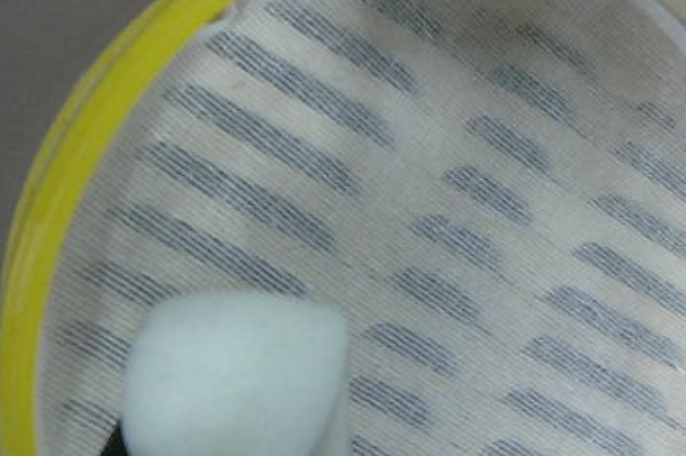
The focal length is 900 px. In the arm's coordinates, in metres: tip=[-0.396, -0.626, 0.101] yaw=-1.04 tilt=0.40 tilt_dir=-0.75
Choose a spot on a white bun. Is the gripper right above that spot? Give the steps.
White bun: at (238, 412)
Where the gripper would land: (279, 309)
Offset right in the picture: about -0.038 m
Offset up in the picture: about 0.010 m (measured in the arm's xy plane; from this camera angle, the point appears below the landing spot)
Picture right, in the arm's axes = (cos(yaw), sin(yaw)) = (cos(-1.04), sin(-1.04)) = (0.506, -0.862)
Picture up, in the arm's axes = (-sin(yaw), cos(yaw)) = (0.862, 0.506)
Move = offset right * picture right + offset up * picture up = -0.038 * (0.506, -0.862) + 0.010 * (0.862, 0.506) = (-0.011, 0.038) m
Goal = tip + move = (-0.396, -0.626) + (-0.011, 0.038) = (-0.407, -0.588) m
Distance to move = sqrt((-0.011)^2 + 0.038^2) = 0.040 m
Lined up (within 0.02 m)? 0.040 >= 0.02, so no
